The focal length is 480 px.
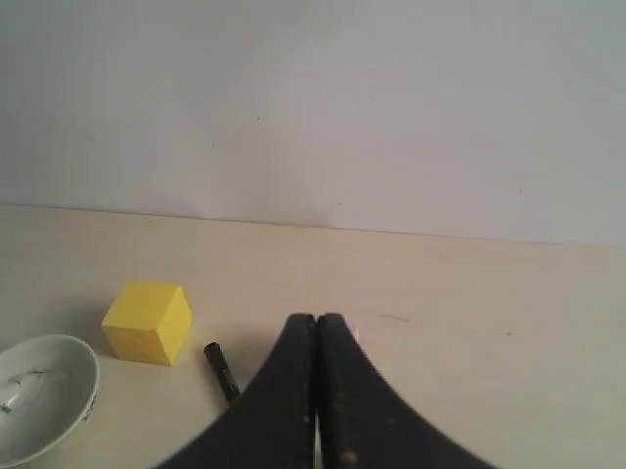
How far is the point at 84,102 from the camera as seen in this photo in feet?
1.96

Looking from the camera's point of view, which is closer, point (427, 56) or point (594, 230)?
point (427, 56)

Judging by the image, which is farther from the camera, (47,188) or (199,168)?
(47,188)

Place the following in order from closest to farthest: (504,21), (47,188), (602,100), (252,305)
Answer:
(504,21) → (602,100) → (252,305) → (47,188)

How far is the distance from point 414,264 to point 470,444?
0.22 meters

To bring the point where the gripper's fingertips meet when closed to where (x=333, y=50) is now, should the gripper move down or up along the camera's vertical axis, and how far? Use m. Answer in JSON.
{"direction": "up", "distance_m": 0.203}

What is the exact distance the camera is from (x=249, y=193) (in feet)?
2.11

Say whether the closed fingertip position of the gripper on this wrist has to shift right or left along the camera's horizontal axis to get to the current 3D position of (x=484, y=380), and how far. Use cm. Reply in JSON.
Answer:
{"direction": "right", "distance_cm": 16.6}

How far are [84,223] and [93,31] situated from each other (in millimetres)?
289

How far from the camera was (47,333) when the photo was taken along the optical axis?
55.1cm

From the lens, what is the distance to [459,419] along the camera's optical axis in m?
0.44

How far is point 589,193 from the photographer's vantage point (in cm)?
54.9

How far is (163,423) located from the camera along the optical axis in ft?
1.50

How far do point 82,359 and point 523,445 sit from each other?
1.340 feet

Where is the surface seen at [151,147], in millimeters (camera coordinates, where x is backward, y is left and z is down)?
(-624, 207, -88)

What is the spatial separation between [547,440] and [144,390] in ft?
1.24

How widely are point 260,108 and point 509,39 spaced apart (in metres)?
0.27

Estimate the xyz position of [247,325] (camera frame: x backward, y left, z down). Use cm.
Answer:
(-54.1, 7.1, 12.4)

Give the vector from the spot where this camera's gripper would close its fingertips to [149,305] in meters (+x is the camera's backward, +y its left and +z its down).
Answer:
(-0.366, 0.165, 0.057)

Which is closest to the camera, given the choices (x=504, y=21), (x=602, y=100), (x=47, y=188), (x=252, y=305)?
(x=504, y=21)

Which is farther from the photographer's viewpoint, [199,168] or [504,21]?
[199,168]

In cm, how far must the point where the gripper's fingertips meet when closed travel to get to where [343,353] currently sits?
2.7

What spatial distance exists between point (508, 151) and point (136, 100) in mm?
433

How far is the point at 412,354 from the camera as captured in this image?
1.633 feet

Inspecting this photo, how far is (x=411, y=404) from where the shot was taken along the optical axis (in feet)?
1.49

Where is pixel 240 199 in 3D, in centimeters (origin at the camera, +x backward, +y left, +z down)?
(-65.4, 9.7, -2.1)

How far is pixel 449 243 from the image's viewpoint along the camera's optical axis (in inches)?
24.45
